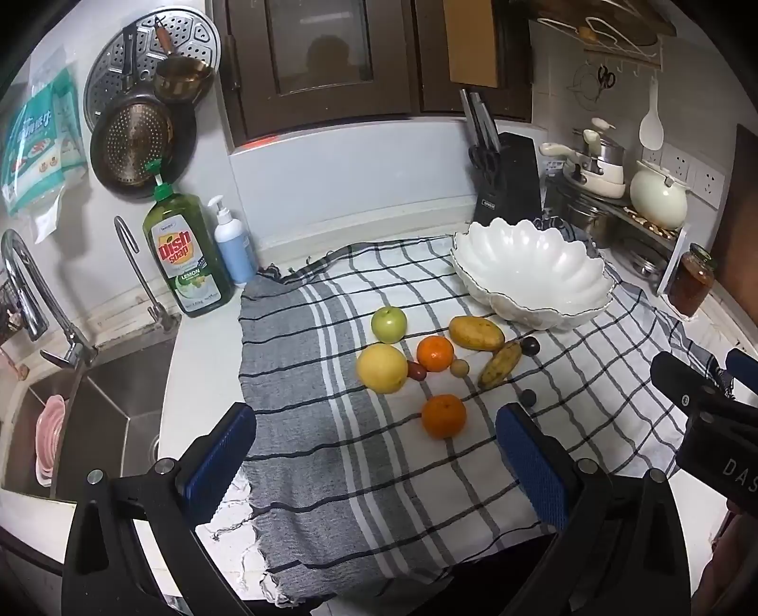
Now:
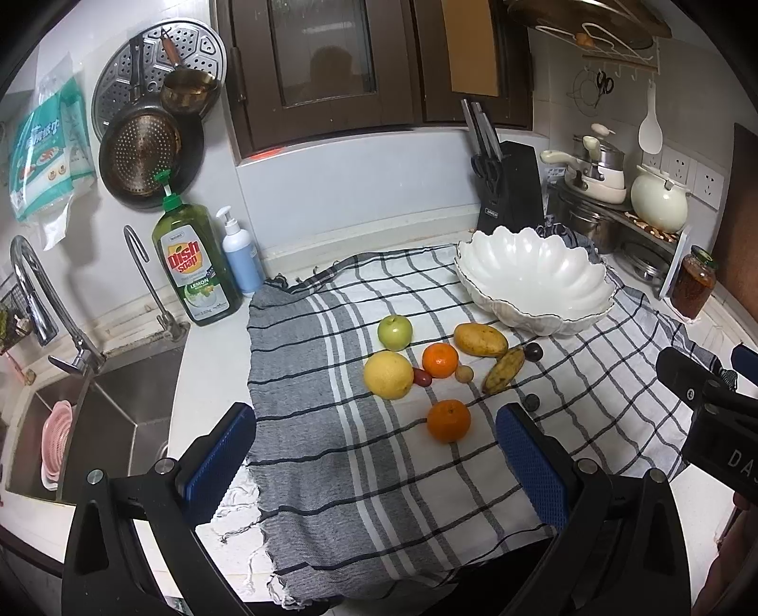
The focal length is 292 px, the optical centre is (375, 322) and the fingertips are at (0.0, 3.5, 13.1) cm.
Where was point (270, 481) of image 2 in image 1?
[262, 477]
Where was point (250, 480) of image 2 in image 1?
[241, 476]
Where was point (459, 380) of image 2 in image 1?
[454, 374]
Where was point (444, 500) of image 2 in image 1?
[438, 497]
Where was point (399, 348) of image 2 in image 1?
[393, 341]
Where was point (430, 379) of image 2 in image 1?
[425, 373]
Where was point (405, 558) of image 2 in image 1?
[399, 556]
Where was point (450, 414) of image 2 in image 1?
[445, 409]
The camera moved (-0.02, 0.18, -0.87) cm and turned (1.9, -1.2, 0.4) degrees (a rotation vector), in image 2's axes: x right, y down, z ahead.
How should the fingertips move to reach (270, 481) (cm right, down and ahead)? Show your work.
Same point in image 1: (262, 477)
Lens distortion: too large to triangulate
Estimated depth ≈ 27.1 cm
Right of the camera ≈ -11.5 cm
Down from the camera ≈ 17.5 cm
Offset = (right, down, depth) − fingertips = (-11.5, 17.5, 27.1) − (0.0, 3.5, 13.1) = (-11.5, 14.0, 14.0) cm
Would closing now pinch that exact spot? no
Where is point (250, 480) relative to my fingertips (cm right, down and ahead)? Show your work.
Same point in image 1: (241, 476)
Lens distortion: too large to triangulate
Estimated depth ≈ 27.2 cm
Right of the camera ≈ -14.1 cm
Down from the camera ≈ 17.9 cm
Offset = (right, down, depth) − fingertips = (-14.1, 17.9, 27.2) − (0.0, 3.5, 13.1) = (-14.1, 14.4, 14.1) cm
Would closing now pinch that exact spot? no
